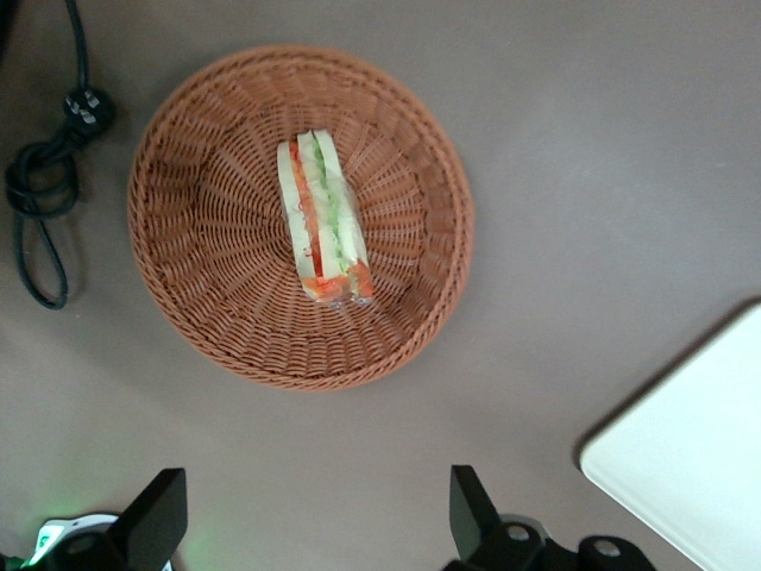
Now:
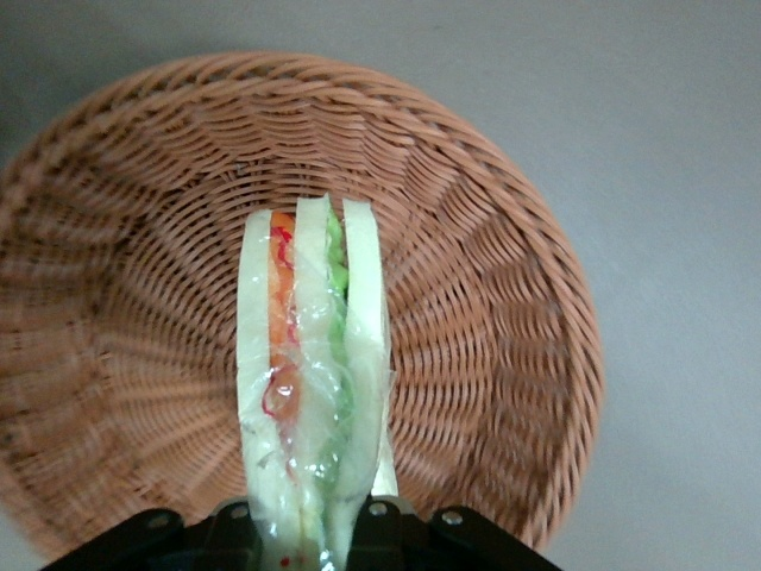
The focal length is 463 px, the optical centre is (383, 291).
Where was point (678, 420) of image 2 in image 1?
[544, 238]
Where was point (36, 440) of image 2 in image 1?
[173, 278]
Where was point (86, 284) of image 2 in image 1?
[188, 190]
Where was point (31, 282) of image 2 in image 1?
[163, 188]
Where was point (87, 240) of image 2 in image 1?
[186, 163]
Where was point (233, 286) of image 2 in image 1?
[268, 180]
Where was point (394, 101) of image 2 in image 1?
[337, 63]
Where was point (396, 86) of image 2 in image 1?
[338, 55]
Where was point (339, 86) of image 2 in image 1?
[309, 59]
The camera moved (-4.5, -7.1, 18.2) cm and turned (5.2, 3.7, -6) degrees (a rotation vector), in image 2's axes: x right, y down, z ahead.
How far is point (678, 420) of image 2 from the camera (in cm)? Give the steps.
In image 1: (544, 238)
Lens distortion: small
With the camera's turn undone = (544, 238) rotated by (-5.2, -3.7, 6) degrees = (513, 296)
Parallax in x = 513 - 678 = -165 px
Pixels from centre = 513 - 383 = 130 px
Depth = (focal length * move right - pixels from centre * move ahead) / parallax = (463 * (-4.5) - 130 * 18.2) / (-165) = (-2083.5 - 2366) / (-165) = -4449.5 / (-165) = 27.0 cm
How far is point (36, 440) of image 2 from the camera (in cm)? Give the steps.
In image 1: (173, 278)
Lens distortion: small
With the camera's turn undone = (173, 278) rotated by (-5.2, -3.7, 6) degrees = (136, 296)
Parallax in y = 296 - 440 = -144 px
Pixels from centre = 296 - 291 = 5 px
Depth = (focal length * move down - pixels from centre * move ahead) / parallax = (463 * (-7.1) - 5 * 18.2) / (-144) = (-3287.3 - 91) / (-144) = -3378.3 / (-144) = 23.5 cm
